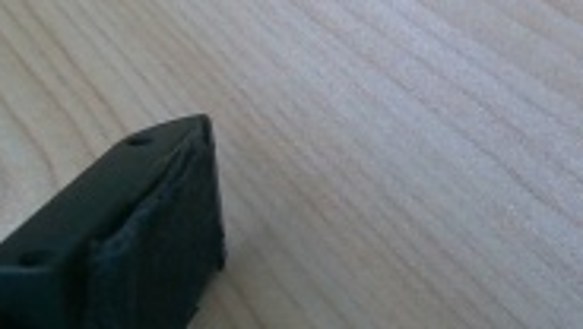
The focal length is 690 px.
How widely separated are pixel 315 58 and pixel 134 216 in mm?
57

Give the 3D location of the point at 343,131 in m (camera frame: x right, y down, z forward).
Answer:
(0.009, -0.005, 0.112)

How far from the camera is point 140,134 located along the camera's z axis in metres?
0.085

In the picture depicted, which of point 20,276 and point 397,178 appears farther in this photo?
point 397,178

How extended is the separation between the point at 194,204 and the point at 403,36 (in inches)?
2.05

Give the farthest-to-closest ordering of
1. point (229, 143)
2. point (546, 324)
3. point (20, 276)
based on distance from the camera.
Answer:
point (229, 143) > point (546, 324) > point (20, 276)

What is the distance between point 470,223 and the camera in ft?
0.333

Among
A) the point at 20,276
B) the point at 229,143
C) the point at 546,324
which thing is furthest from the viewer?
the point at 229,143

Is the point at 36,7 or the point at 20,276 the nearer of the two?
the point at 20,276

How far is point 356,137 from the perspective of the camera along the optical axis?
11.1 centimetres

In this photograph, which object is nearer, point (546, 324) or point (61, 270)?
point (61, 270)

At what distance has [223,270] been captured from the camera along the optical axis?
10.6 cm

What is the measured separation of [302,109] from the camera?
0.375ft

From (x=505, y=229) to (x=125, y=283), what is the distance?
57 mm

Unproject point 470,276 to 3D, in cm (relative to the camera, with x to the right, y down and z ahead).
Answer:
(2.6, 1.6, 9.8)

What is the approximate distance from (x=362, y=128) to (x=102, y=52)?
0.048 m

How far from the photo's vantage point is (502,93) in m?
0.109

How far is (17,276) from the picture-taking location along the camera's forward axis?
0.196 feet

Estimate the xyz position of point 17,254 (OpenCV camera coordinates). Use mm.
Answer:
(-21, 7, 61)

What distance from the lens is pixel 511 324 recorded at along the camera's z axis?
95mm

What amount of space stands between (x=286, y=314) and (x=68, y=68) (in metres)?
0.058

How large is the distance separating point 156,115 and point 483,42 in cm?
5.5

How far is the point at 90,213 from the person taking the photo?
6.7 centimetres
